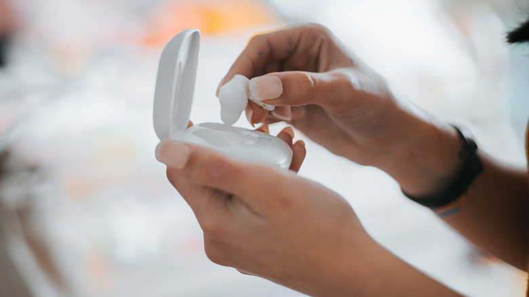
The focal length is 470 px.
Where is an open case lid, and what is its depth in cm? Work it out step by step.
Position in the image: (175, 84)
Edge pixels: (163, 138), (186, 30)
Size in pixels = √((186 − 163)² + (138 − 30)²) = 110 px
Real size ≈ 5.3 cm
Depth = focal length × real size / size in pixels = 470 × 5.3 / 110 = 22.6 cm
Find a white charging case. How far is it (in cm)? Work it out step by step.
Position in the image: (204, 132)
Edge pixels: (158, 66), (287, 167)
Size in pixels = √((287 − 158)² + (167 − 66)²) = 164 px
Real size ≈ 8.1 cm
Depth = focal length × real size / size in pixels = 470 × 8.1 / 164 = 23.2 cm
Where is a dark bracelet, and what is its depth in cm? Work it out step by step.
Position in the image: (460, 177)
Edge pixels: (433, 207), (477, 145)
Size in pixels = √((477 − 433)² + (207 − 145)²) = 76 px
Real size ≈ 4.7 cm
Depth = focal length × real size / size in pixels = 470 × 4.7 / 76 = 29.1 cm
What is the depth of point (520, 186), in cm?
29.7
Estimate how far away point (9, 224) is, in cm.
30.7
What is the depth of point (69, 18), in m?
0.326
